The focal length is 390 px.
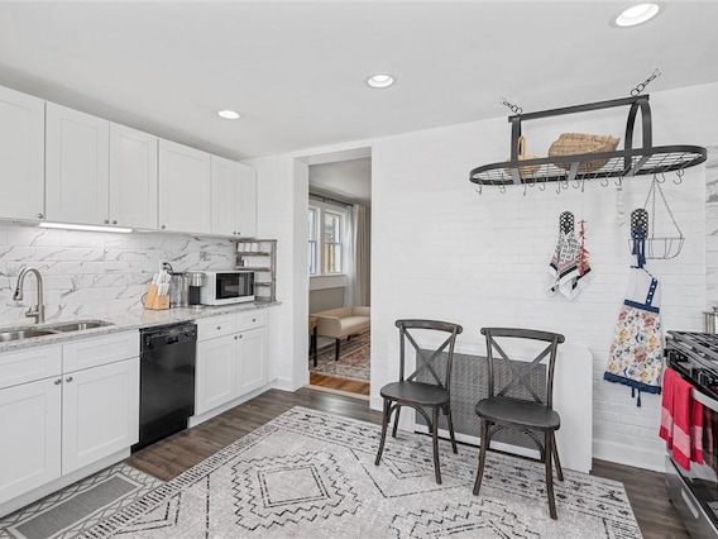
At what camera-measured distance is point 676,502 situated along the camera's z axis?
2.15 metres

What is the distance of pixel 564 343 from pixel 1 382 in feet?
11.1

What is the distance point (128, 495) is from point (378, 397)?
6.82 feet

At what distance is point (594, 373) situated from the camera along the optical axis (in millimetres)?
2843

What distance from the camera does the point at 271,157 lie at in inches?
163

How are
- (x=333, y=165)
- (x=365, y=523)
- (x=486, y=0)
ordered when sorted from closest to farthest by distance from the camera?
(x=486, y=0) → (x=365, y=523) → (x=333, y=165)

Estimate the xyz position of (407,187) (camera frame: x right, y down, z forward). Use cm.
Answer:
(43, -72, 345)

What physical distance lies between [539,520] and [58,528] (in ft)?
8.18

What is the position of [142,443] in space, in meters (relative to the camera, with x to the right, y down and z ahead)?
(-1.55, 1.24, 2.69)

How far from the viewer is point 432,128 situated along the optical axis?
3.33 meters

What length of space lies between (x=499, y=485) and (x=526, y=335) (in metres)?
0.94

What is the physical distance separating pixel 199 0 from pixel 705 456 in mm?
3066

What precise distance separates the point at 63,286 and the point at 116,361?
0.86 m

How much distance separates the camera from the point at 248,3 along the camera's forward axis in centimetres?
167

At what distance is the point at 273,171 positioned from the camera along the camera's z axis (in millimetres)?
4117

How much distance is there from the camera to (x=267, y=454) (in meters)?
2.69

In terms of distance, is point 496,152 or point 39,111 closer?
point 39,111

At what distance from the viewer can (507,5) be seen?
5.66ft

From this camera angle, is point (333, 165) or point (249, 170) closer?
point (249, 170)

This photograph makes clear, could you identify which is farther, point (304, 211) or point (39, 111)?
point (304, 211)

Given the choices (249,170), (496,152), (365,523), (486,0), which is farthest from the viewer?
(249,170)

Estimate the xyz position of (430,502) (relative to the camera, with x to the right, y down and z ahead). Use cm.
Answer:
(40, 132, 221)

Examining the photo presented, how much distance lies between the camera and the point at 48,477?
2101 mm
